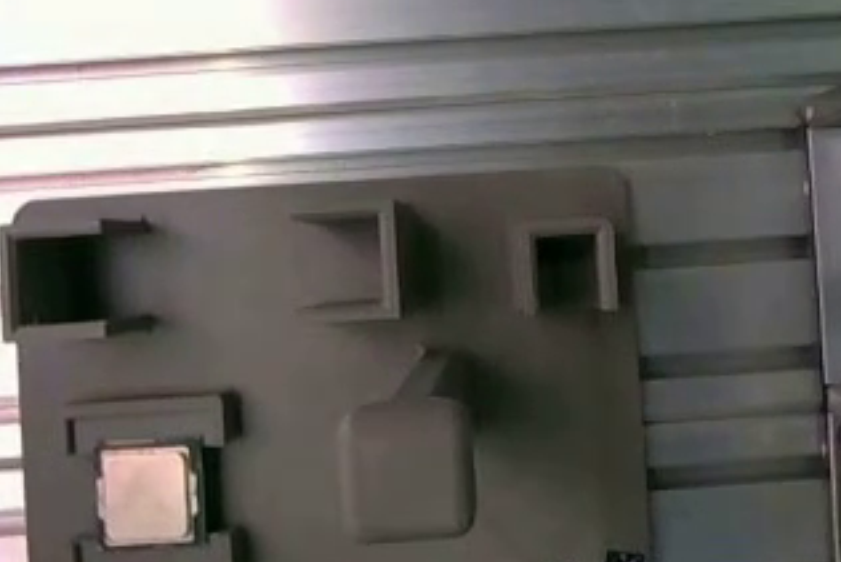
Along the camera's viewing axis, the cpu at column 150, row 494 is 14.0 in out.
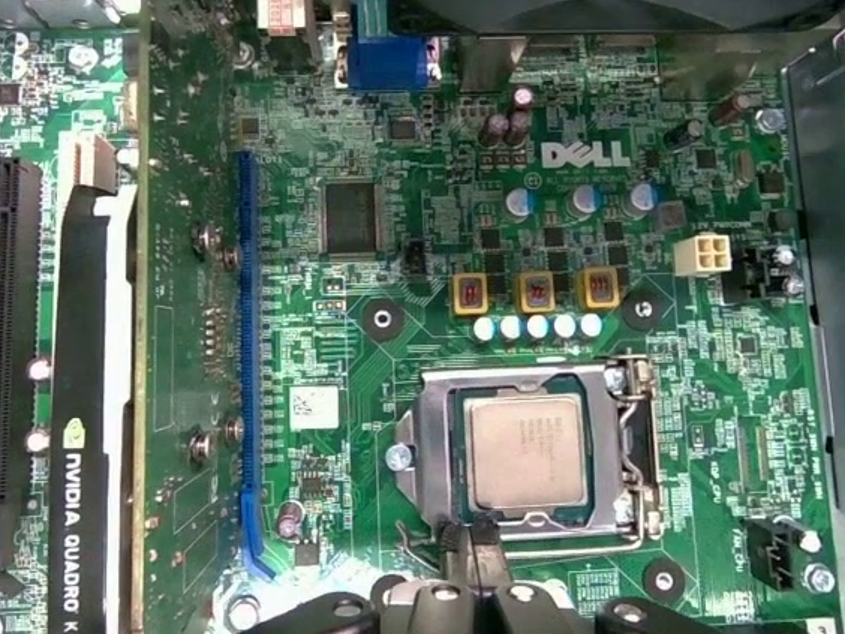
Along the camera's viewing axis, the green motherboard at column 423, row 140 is 6.9 in out.
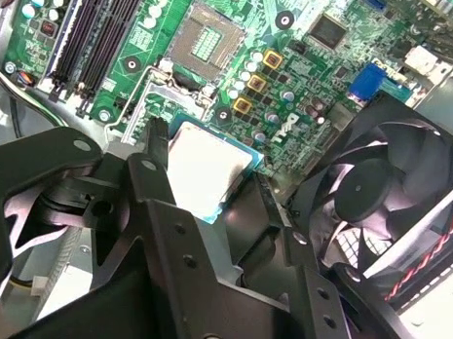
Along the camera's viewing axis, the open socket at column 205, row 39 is 10.2 in out.
